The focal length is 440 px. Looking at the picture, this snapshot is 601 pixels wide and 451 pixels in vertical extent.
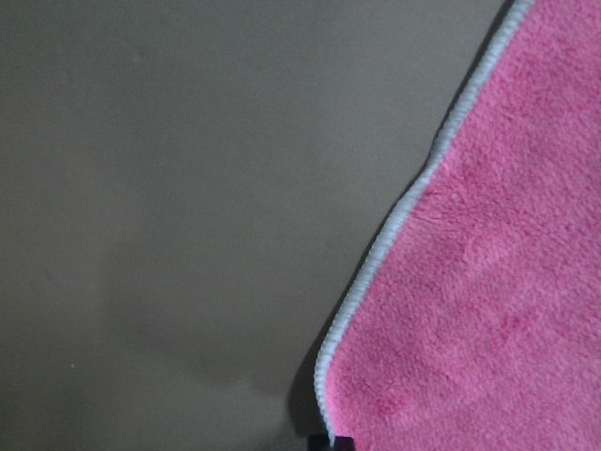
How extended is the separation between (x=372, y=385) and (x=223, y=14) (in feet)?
0.513

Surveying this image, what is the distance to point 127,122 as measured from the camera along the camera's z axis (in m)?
0.175

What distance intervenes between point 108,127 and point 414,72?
0.123m

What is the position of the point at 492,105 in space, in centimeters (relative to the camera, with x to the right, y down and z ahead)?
(7.3, -4.7, 16.6)

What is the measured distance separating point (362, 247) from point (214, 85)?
8.7 centimetres

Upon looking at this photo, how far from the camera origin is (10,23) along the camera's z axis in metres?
0.177

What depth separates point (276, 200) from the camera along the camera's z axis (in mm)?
172

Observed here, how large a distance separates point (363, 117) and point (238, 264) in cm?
7.6

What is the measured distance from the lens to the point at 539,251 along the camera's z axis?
165 mm

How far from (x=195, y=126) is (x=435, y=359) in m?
0.130

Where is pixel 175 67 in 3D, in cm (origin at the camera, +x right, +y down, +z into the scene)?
(-5.0, -6.4, 17.4)

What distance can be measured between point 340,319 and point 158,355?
0.074 m

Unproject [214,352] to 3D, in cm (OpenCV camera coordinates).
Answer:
(-3.4, 4.9, 17.3)

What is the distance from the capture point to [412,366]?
0.549 feet

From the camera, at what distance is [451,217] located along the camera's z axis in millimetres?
167

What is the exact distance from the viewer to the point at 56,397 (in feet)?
0.576

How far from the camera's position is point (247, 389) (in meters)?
0.172

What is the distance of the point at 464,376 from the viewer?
0.544 ft
